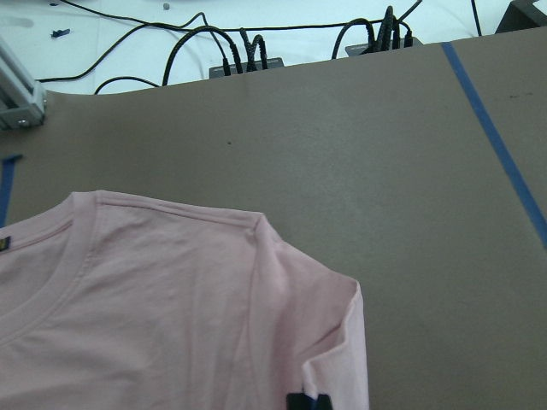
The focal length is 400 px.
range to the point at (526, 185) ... 30.1 cm.
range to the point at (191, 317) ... 26.5 cm.
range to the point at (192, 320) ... 26.3 cm.
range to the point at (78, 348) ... 25.8 cm.
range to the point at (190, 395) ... 24.1 cm.
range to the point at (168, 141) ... 33.8 cm.
